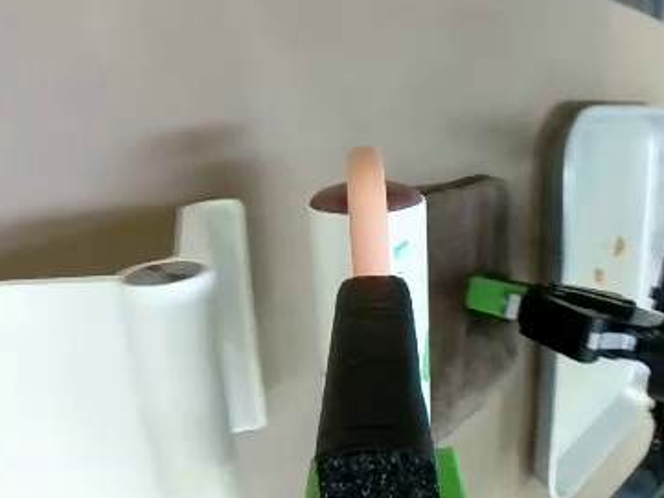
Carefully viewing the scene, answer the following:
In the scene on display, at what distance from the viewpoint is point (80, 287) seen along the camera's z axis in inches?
7.18

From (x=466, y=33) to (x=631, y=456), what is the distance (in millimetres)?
683

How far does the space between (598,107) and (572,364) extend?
245 mm

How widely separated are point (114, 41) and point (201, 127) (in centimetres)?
5.3

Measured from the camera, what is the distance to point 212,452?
0.177 metres

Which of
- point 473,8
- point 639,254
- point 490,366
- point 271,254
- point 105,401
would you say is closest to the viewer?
point 105,401

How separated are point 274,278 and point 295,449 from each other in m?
0.094

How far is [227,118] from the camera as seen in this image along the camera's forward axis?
28.1 centimetres

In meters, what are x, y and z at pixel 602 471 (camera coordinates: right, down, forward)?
(0.332, 0.269, 0.736)

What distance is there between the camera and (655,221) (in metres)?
0.717

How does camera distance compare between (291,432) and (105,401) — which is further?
(291,432)

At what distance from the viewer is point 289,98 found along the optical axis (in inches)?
11.95

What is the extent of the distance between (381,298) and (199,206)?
13.7 cm

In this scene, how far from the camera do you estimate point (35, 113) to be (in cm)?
21.9

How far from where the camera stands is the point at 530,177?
1.583 ft

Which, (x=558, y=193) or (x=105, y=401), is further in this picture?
(x=558, y=193)

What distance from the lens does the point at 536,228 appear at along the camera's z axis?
0.498 metres

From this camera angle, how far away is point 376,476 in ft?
0.329

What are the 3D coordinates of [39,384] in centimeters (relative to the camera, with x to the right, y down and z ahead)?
(-9.2, 4.0, 19.2)

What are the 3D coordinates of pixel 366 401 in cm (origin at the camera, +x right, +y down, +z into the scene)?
(0.6, 2.7, 11.4)

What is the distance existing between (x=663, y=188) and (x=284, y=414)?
1.902ft

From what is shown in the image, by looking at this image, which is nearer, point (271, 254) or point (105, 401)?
point (105, 401)

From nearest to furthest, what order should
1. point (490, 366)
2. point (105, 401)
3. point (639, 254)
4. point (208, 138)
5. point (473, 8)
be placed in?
point (105, 401) → point (208, 138) → point (473, 8) → point (490, 366) → point (639, 254)
